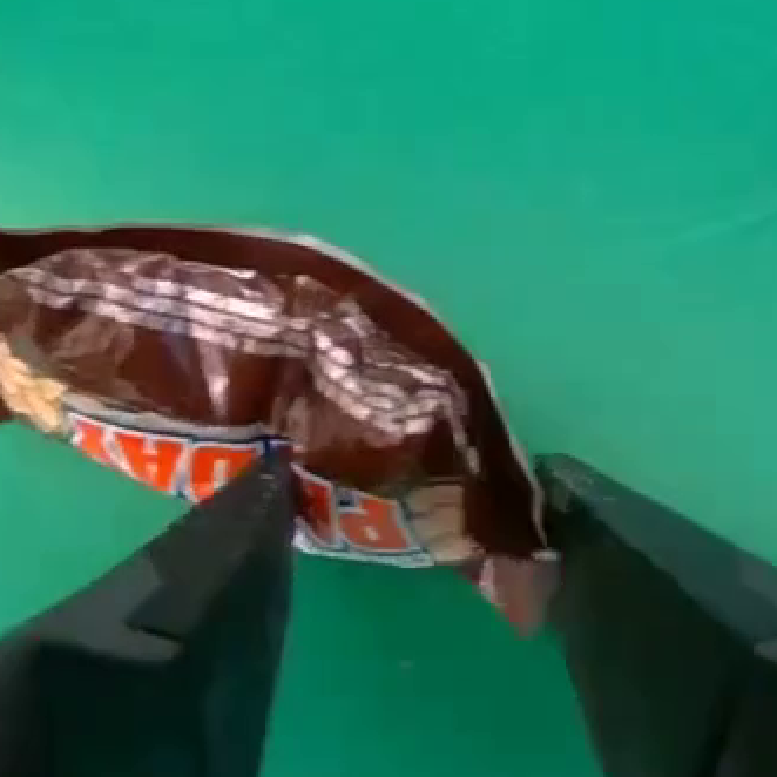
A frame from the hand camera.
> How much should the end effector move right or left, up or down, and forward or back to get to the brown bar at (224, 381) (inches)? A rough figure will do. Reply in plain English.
Approximately 1 inch to the left, 1 inch up and 0 inches back.
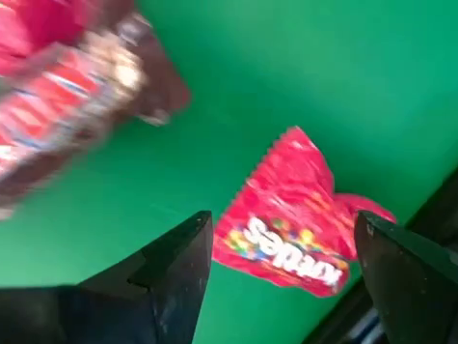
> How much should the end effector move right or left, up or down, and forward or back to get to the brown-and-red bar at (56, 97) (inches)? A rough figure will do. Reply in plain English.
Approximately 3 inches to the left, 2 inches up and 0 inches forward.
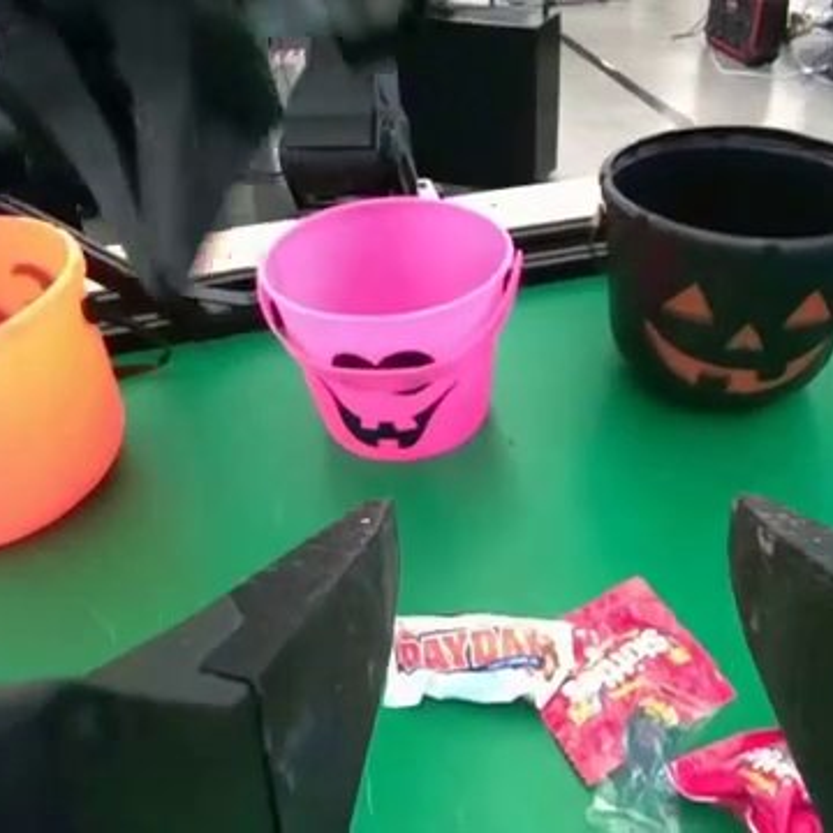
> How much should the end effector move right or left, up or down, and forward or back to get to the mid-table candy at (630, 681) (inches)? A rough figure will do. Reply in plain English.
Approximately 2 inches to the right, 7 inches down and 7 inches forward.
